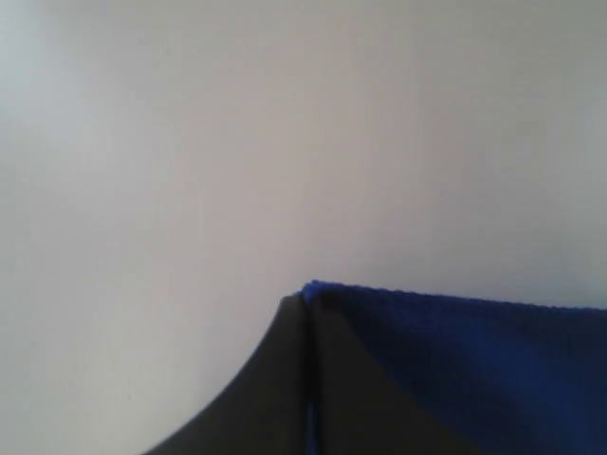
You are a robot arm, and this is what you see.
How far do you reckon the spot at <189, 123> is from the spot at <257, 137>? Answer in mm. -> Just about 33 mm.
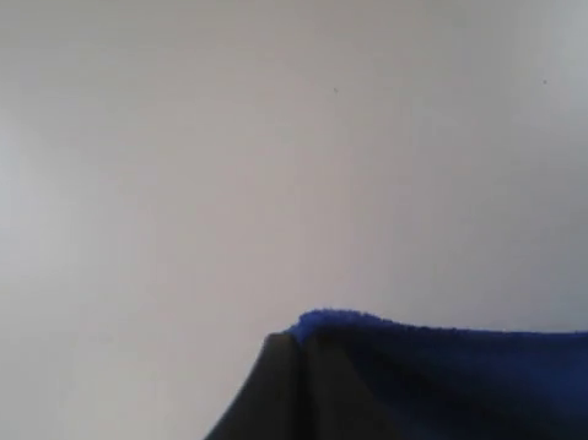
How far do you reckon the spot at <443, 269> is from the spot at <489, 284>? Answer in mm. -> Just about 33 mm.
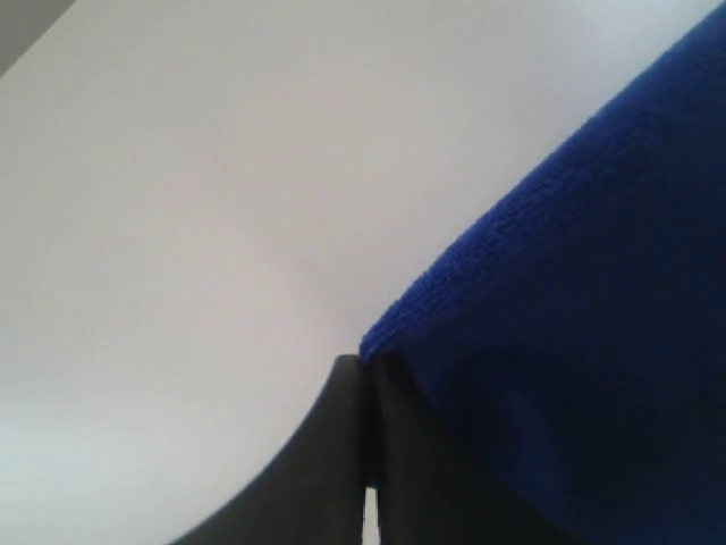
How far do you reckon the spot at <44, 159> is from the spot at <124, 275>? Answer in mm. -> Just about 103 mm.
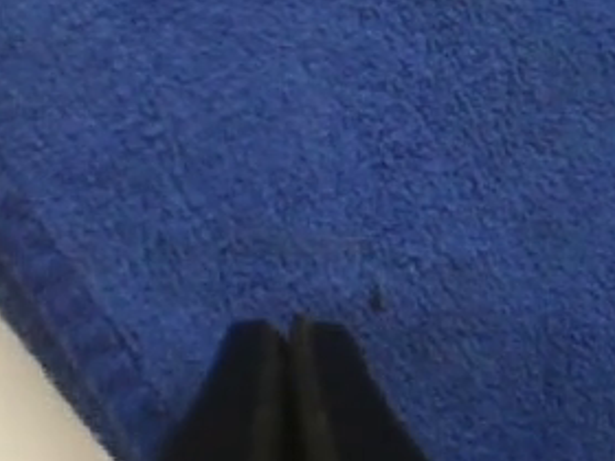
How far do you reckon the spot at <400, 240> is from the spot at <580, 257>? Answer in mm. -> Just about 27 mm.
